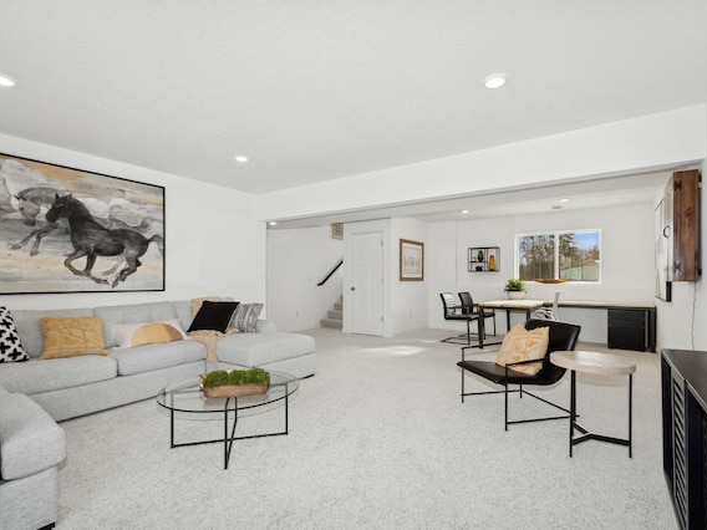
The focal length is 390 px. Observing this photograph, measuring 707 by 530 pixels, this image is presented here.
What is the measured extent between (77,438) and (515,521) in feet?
9.48

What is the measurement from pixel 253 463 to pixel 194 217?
374cm

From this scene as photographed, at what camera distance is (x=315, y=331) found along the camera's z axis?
8.04 metres

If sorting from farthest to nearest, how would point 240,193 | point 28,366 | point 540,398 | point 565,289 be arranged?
1. point 565,289
2. point 240,193
3. point 540,398
4. point 28,366

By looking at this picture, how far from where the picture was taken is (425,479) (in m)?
2.17

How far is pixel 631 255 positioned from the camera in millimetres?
6466

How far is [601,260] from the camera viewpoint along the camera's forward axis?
675cm

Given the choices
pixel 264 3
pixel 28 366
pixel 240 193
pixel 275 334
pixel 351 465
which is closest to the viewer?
pixel 264 3

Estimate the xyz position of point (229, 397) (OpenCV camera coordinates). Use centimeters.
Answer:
(-80, 86, 249)

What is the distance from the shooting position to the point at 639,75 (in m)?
2.55

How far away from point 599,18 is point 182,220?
4736 millimetres

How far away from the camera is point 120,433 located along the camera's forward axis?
284 centimetres

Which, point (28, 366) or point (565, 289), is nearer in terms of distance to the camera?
point (28, 366)

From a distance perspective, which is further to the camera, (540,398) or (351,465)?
(540,398)

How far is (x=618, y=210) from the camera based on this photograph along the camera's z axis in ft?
21.6

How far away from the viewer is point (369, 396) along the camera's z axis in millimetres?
3663

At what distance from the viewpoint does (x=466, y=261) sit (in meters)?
8.20

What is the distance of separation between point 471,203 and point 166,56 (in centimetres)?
414

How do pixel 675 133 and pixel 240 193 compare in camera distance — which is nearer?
pixel 675 133

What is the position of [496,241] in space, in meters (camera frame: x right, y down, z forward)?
(2.90, -0.47, 7.83)

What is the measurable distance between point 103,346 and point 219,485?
2.19 metres

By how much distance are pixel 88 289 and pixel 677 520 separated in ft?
16.6

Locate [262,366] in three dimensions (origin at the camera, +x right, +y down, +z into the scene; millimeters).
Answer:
(-915, 1015, 3859)
